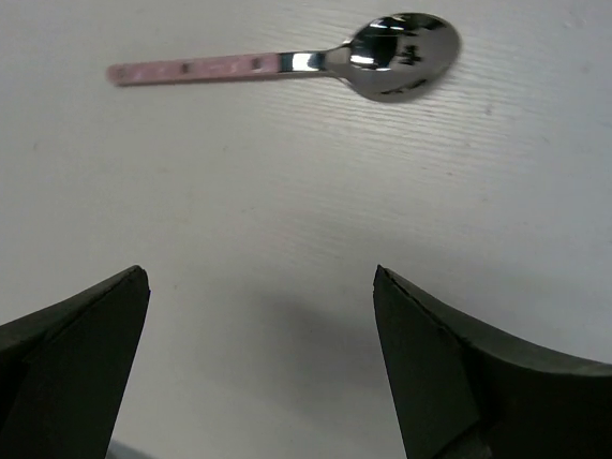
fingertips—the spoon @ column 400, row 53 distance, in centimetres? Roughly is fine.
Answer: ~14 centimetres.
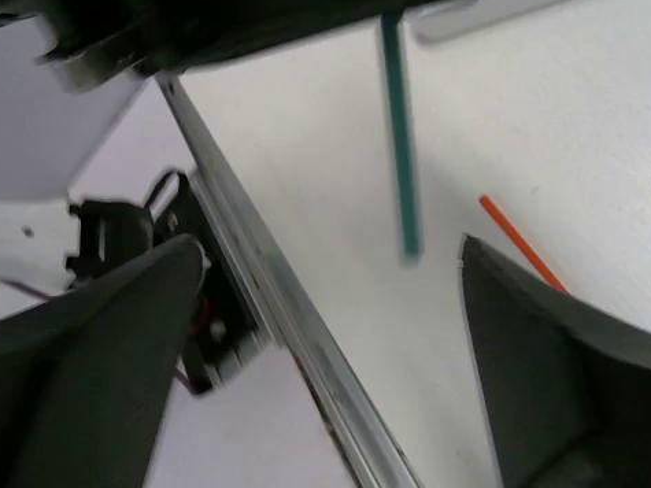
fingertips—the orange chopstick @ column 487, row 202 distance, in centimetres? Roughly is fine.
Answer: ~28 centimetres.
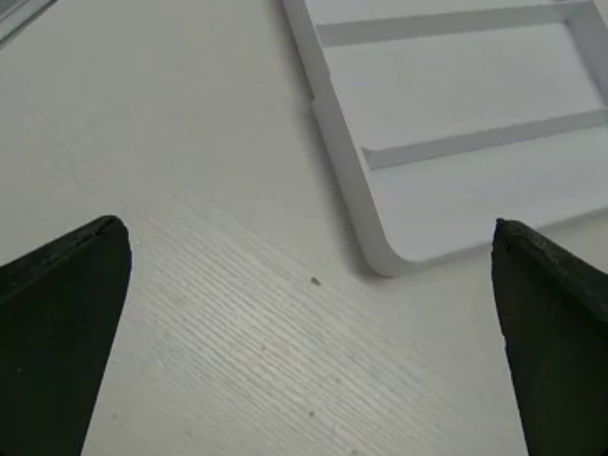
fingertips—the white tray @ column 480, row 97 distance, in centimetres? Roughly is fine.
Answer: ~39 centimetres.
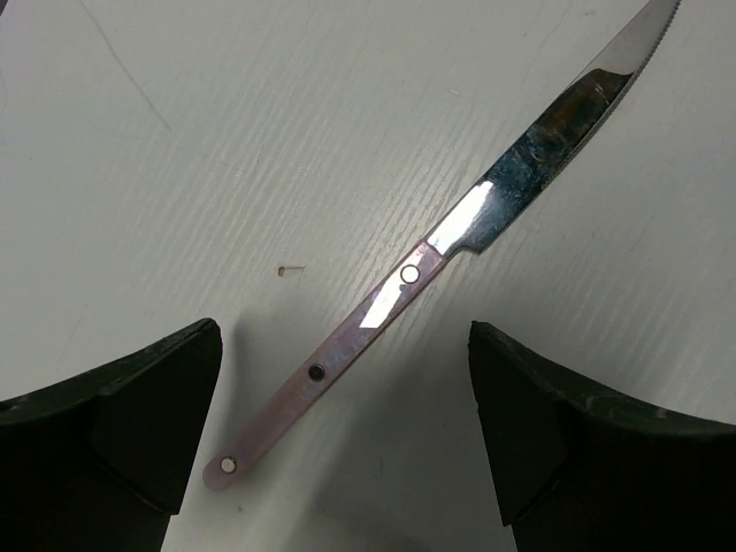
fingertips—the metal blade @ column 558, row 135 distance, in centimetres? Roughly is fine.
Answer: ~9 centimetres.
